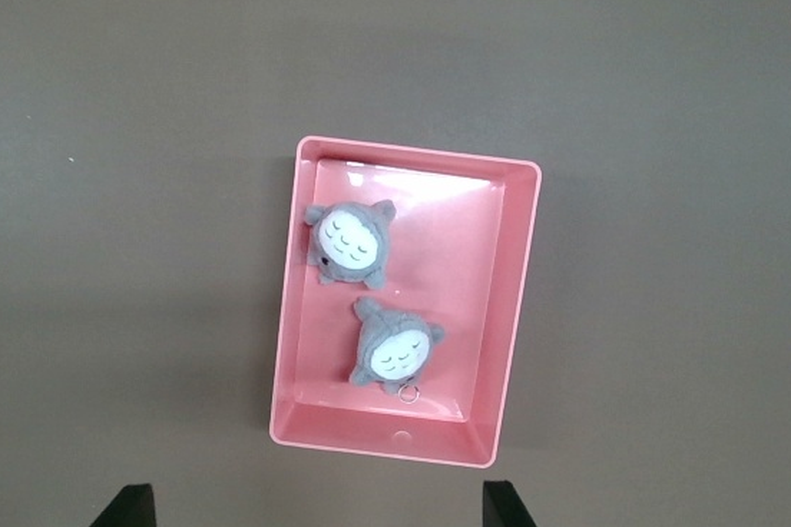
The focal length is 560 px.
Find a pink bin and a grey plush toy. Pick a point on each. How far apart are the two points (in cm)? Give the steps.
Pink bin: at (462, 226), depth ≈ 64.7 cm
Grey plush toy: at (350, 238), depth ≈ 58.0 cm
Difference across the image ≈ 13.1 cm
Depth difference = 64.7 - 58.0 = 6.7 cm
Total distance = sqrt(difference across the image^2 + depth difference^2) = sqrt(13.1^2 + 6.7^2) = 14.7 cm
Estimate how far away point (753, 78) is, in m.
0.61
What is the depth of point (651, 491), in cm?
68.6
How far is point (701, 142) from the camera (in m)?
0.62
